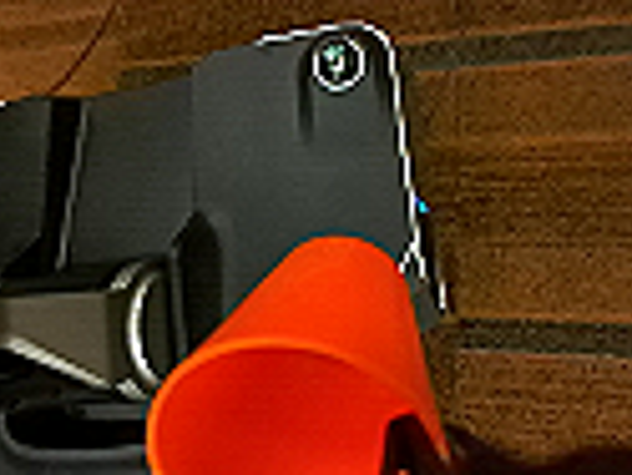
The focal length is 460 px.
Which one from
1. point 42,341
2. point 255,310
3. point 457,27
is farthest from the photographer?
point 457,27

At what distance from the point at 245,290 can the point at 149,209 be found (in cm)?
17.6

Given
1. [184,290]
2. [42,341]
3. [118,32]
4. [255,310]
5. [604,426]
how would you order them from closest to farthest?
[255,310]
[42,341]
[184,290]
[604,426]
[118,32]

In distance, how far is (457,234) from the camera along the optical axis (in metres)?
0.68

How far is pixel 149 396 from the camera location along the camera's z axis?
40.0 centimetres

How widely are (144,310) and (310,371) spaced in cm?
25.5

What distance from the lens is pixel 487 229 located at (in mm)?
668

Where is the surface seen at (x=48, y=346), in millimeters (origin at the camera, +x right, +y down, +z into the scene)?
(-187, 77, 337)

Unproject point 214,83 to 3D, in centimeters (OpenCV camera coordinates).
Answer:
(-10.6, -16.4, 49.4)

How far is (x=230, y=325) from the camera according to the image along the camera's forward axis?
156 millimetres

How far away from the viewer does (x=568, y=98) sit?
0.65m

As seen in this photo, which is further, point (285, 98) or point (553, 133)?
point (553, 133)

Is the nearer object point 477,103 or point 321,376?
point 321,376

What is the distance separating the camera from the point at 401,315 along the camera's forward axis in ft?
0.57

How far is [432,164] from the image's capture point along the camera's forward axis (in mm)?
697

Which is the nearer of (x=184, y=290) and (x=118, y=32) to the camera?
(x=184, y=290)

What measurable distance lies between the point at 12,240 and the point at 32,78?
540 mm

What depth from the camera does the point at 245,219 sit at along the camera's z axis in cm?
46.3

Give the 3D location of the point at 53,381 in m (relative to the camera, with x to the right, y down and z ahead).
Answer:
(-0.196, 0.109, 0.360)

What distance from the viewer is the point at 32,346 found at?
0.33m

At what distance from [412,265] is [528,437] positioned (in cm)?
40.4

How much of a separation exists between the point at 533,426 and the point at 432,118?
0.48m

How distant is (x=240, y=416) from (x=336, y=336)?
0.194 feet
